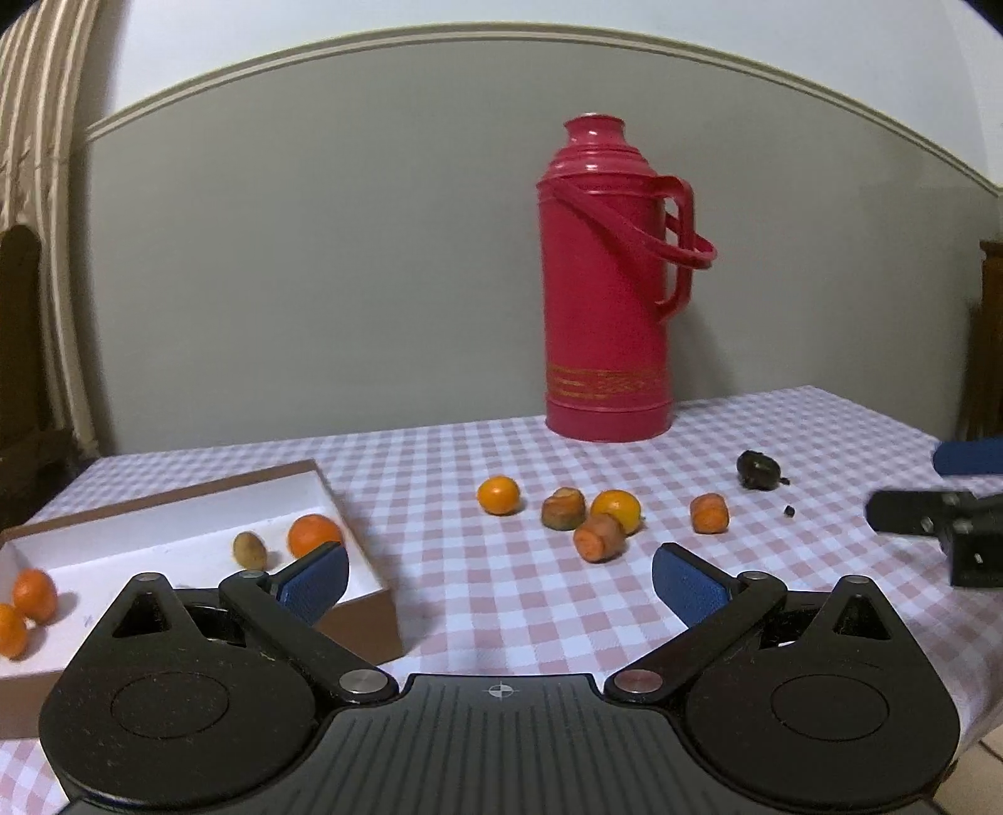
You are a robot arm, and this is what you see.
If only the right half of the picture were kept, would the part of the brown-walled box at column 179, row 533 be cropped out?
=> Yes.
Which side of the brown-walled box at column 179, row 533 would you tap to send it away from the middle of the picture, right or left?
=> Right.
